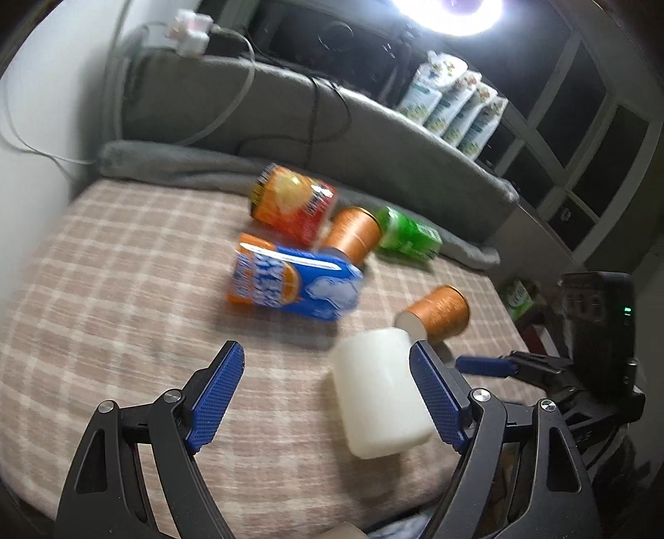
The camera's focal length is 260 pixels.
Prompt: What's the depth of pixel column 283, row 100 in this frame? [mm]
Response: 297

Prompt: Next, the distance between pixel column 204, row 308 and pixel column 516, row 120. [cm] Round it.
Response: 165

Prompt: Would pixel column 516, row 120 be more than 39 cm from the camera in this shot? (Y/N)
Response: Y

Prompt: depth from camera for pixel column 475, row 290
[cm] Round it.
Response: 46

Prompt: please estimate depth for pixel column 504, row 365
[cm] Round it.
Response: 18

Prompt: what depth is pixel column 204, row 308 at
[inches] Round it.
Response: 8

